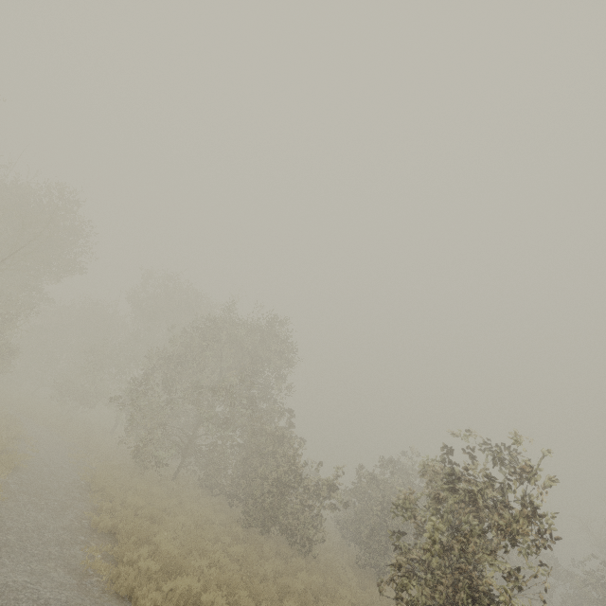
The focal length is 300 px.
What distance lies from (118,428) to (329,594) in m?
31.8

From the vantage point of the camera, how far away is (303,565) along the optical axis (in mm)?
12281

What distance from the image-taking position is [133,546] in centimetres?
834

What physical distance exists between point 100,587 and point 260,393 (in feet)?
42.2

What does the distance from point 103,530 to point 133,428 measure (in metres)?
11.2

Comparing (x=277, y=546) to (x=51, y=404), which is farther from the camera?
(x=51, y=404)

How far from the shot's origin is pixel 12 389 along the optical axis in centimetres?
2972

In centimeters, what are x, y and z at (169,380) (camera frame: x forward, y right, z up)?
(1930, -853, -491)

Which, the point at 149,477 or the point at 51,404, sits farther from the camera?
the point at 51,404

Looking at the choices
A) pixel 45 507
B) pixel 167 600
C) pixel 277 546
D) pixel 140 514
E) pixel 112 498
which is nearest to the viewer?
pixel 167 600

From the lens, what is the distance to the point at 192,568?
8.21 meters

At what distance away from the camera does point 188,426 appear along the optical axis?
70.9 ft

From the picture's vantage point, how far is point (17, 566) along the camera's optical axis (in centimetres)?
654

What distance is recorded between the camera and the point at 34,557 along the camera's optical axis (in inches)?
279

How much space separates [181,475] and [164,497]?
539 cm

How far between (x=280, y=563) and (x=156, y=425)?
1236 centimetres

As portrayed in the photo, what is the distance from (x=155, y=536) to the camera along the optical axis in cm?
997

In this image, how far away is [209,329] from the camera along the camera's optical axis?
62.7ft

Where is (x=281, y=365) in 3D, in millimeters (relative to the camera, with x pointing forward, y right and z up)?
(21547, -1515, -4478)

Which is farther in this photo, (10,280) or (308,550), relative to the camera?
(10,280)

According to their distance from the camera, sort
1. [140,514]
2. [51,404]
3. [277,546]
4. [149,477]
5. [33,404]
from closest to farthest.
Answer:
[140,514], [277,546], [149,477], [33,404], [51,404]

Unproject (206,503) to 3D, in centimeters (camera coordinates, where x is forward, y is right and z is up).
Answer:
(1551, -492, -1025)
